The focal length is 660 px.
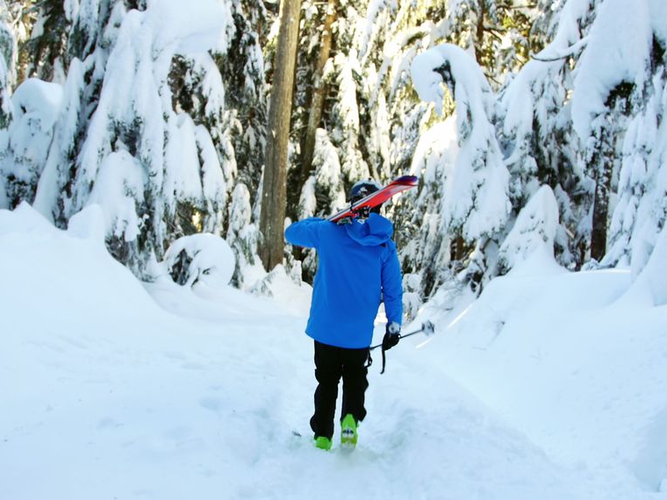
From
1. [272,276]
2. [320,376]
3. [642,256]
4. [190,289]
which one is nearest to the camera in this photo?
[320,376]

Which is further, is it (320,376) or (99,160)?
(99,160)

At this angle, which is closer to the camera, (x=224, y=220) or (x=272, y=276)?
(x=272, y=276)

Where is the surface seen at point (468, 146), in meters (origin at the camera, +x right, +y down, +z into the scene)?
(2.19, -1.69, 10.84)

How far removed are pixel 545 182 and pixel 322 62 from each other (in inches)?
397

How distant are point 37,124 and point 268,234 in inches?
262

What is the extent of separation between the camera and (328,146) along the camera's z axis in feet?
64.1

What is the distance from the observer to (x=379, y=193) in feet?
13.9

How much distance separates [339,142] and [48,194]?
11696 millimetres

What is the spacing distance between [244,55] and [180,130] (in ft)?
14.1

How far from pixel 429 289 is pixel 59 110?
24.3ft

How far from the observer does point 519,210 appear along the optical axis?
36.3ft

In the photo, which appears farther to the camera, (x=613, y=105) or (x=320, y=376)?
(x=613, y=105)

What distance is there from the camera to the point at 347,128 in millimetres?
19485

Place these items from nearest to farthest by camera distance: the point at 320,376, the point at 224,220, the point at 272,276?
1. the point at 320,376
2. the point at 272,276
3. the point at 224,220

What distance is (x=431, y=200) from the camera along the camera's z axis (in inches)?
486

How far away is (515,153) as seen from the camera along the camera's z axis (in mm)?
10934

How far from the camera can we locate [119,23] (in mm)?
9034

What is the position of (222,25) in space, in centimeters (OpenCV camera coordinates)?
(-153, -309, 907)

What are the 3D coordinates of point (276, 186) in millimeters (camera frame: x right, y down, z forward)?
(-1284, -1439, 14981)

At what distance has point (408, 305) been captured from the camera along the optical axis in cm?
1290

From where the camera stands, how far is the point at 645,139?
7.70 m

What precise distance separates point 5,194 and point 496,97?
853cm
